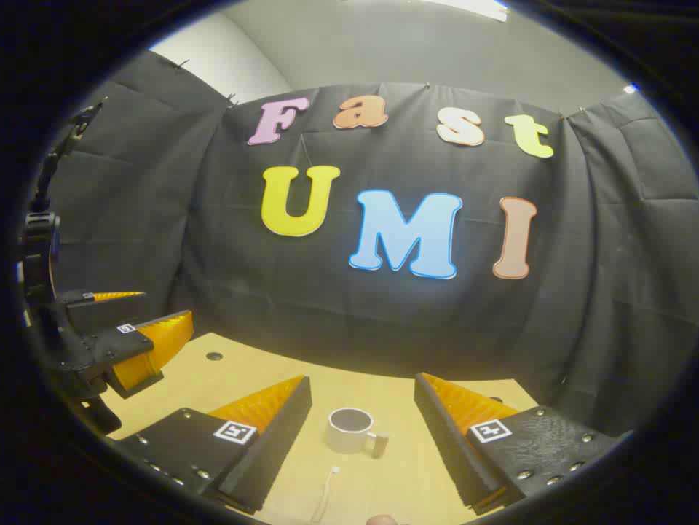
Operator: Estimate the camera's range to the surface at (217, 351).
Robot: 0.635 m
Operator: Is the surface at (482, 247) at less than 0.3 m from the camera?
Robot: no
Operator: Which is farther out, the surface at (475, 162) or the surface at (247, 144)?
Robot: the surface at (247, 144)
Operator: In three-dimensional space, how far apart are the surface at (475, 162) and the surface at (425, 351)?
Robot: 0.814 m
Operator: Estimate depth: the surface at (199, 378).
Robot: 0.461 m
Operator: If you stretched a string from the surface at (482, 247) straight to the surface at (247, 144), how long would it be?
Robot: 1.187 m
Operator: Is the surface at (425, 351) in excess of 1.2 m from the lens?
Robot: no
